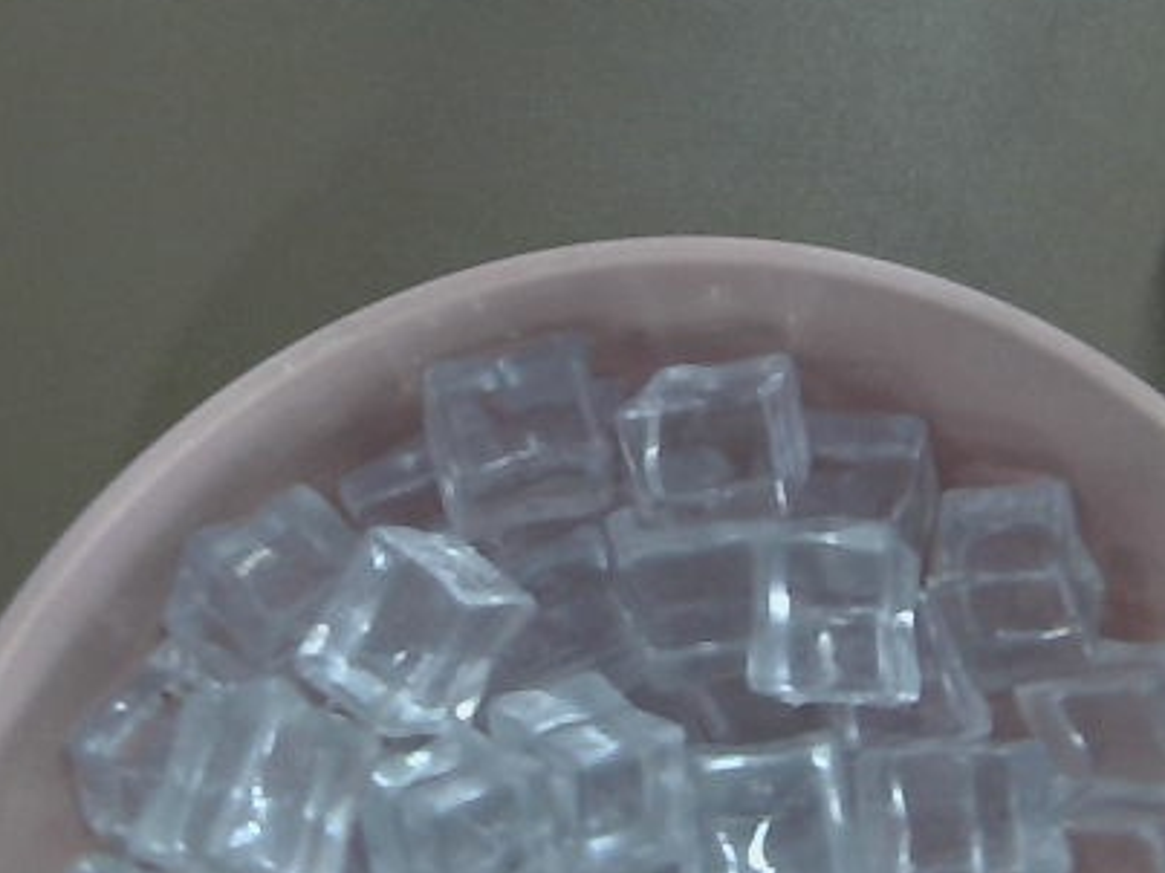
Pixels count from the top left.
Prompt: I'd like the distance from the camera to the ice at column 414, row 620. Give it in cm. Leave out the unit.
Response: 19.0

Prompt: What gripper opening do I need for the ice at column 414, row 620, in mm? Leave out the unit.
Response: 25

